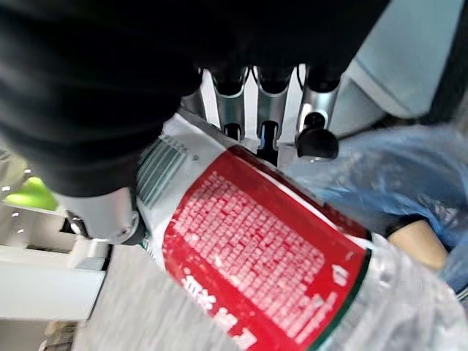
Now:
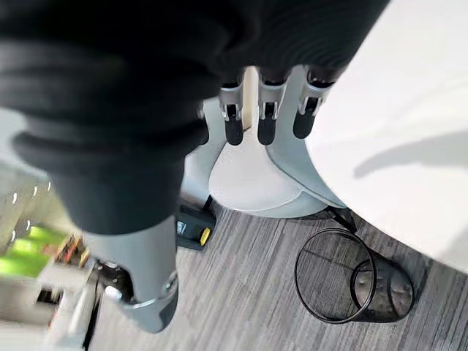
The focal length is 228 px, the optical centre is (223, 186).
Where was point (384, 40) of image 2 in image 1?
out of view
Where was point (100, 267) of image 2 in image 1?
on the gripper
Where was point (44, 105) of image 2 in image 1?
on the gripper
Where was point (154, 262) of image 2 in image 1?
on the gripper
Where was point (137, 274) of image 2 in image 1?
on the gripper
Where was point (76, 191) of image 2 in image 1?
on the gripper
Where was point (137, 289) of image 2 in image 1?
on the gripper
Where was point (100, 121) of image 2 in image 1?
on the gripper
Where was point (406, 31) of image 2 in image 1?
out of view
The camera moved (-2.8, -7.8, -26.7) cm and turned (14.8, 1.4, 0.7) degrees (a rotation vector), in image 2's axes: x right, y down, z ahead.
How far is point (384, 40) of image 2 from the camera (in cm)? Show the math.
Match in image 1: out of view, so can't triangulate
Estimated depth ≈ 25.4 cm
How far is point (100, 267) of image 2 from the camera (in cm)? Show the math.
Match in image 1: it moves with the camera, so can't triangulate
Estimated depth ≈ 8.4 cm
